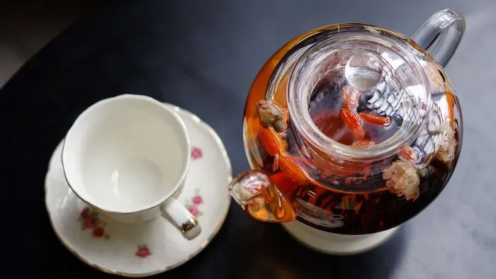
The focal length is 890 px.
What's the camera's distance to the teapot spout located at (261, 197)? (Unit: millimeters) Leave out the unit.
541
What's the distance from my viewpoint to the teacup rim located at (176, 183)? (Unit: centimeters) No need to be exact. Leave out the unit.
60
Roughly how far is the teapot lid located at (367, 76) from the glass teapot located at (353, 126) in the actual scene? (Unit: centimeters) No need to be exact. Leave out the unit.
4
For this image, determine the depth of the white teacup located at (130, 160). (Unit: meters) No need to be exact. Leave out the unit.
0.67
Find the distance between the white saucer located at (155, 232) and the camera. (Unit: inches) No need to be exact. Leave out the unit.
26
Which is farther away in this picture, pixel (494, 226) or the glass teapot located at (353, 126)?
pixel (494, 226)
